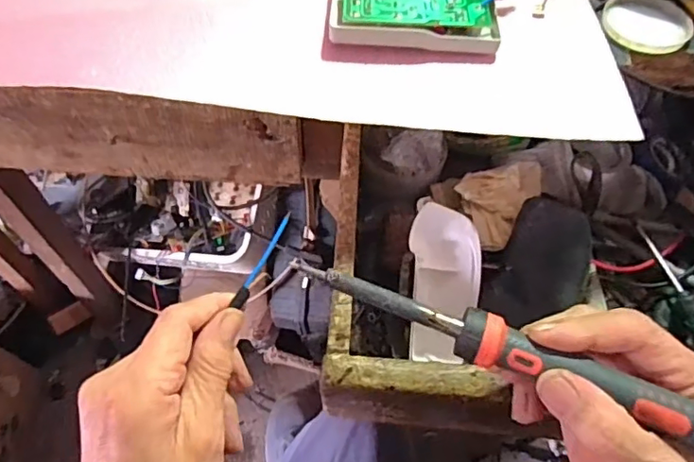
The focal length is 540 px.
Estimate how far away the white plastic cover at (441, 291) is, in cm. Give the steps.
Endpoints: (445, 206), (445, 364)
Physical size ≈ 11.8 cm
Size in pixels = 364 - 206 = 158 px
Distance from the camera = focal length × physical size / size in pixels = 540 × 11.8 / 158 = 40.3 cm
